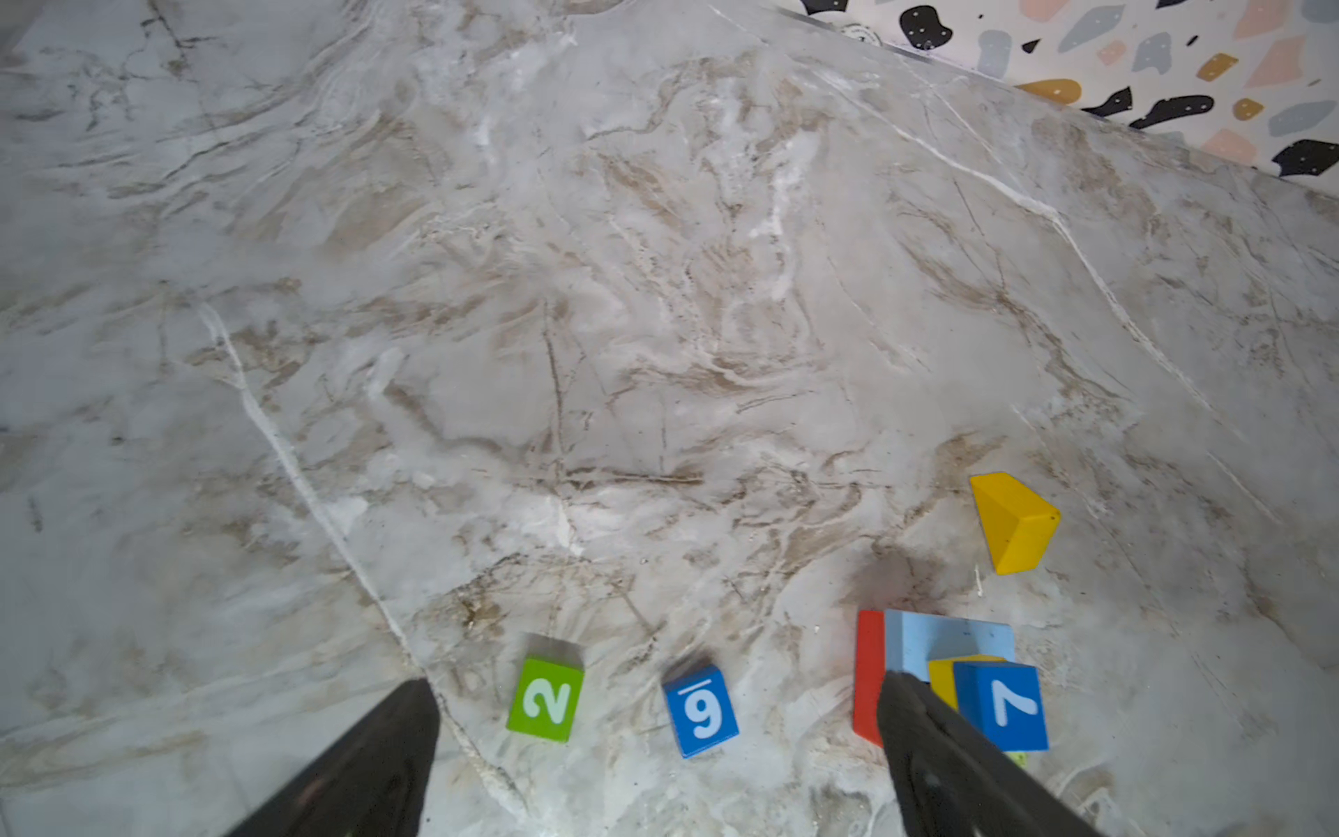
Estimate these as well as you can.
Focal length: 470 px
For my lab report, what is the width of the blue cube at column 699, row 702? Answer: 3.0 cm
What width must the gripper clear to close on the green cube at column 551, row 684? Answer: 2.9 cm
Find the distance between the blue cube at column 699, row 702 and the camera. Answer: 23.3 cm
